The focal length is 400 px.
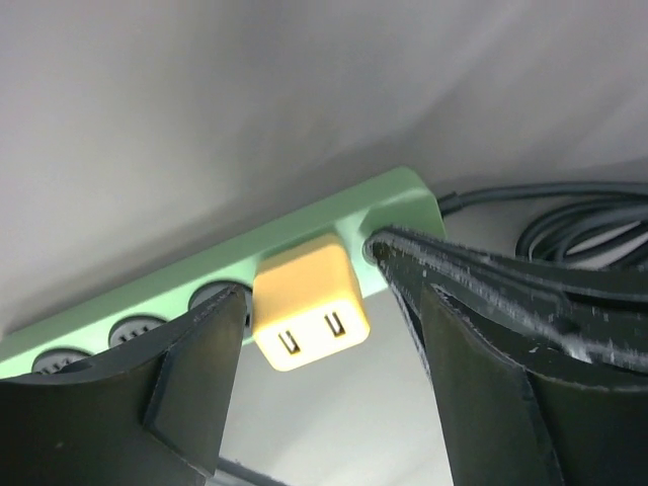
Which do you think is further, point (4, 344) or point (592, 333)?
point (4, 344)

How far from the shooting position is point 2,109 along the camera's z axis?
6.76 inches

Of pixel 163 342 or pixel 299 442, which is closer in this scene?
pixel 163 342

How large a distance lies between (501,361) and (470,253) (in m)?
0.092

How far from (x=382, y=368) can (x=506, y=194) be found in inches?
5.36

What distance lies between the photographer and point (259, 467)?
0.300m

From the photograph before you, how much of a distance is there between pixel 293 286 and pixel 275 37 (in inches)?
4.21

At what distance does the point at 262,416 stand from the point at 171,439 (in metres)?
0.207

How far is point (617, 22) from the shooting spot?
179 millimetres

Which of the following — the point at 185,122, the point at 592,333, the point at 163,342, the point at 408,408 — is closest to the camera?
the point at 163,342

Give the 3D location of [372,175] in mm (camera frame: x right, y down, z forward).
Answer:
(22, -35, 202)

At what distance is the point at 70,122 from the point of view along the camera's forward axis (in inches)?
6.95

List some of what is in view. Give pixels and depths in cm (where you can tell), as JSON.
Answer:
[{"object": "green power strip", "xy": [395, 197], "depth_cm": 17.8}, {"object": "black cable", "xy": [567, 217]}, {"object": "yellow cube", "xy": [309, 305], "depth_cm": 13.9}]

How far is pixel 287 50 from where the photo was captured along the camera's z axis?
0.172m

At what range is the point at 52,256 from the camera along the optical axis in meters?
0.205

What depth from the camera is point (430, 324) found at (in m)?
0.133

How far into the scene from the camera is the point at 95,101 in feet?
0.571

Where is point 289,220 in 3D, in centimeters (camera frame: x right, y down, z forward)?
(-2.0, -1.2, 19.6)
